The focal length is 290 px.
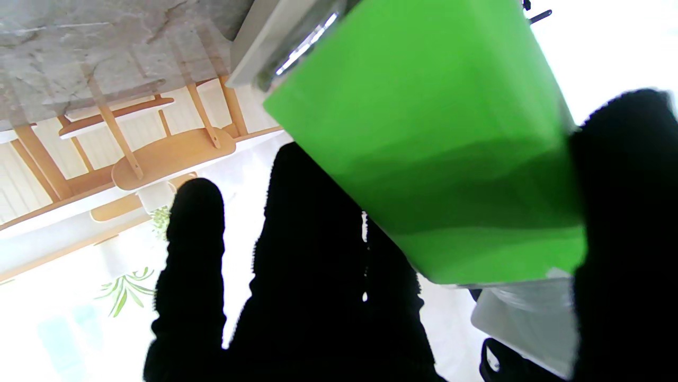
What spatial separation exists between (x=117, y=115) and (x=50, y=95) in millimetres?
116

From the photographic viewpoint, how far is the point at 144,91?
1.343 ft

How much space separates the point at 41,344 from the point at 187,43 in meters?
0.42

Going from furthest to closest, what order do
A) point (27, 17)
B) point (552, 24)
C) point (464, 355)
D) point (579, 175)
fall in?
1. point (552, 24)
2. point (464, 355)
3. point (27, 17)
4. point (579, 175)

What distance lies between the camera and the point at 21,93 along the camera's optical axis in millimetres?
277

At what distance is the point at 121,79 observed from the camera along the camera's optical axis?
33.7cm

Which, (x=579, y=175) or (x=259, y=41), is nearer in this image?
(x=579, y=175)

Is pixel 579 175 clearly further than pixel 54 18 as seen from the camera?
No

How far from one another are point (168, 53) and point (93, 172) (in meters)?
0.22

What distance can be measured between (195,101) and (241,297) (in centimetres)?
31.7

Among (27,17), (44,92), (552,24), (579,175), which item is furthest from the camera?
(552,24)

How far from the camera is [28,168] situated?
373mm

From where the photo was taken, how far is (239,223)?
0.45 metres

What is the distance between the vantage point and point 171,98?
0.45m

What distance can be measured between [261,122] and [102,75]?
22.4 centimetres

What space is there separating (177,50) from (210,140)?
165 millimetres

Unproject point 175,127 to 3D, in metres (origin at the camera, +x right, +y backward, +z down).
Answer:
(-0.243, -0.447, -0.101)

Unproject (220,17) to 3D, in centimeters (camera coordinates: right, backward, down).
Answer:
(-10.5, -27.1, -16.5)

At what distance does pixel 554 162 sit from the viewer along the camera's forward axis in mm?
63

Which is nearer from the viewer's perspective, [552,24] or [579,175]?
[579,175]

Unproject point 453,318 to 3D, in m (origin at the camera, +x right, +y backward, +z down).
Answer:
(0.272, -0.645, 0.279)

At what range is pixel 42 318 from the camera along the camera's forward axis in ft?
1.19

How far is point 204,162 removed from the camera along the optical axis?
1.473 ft
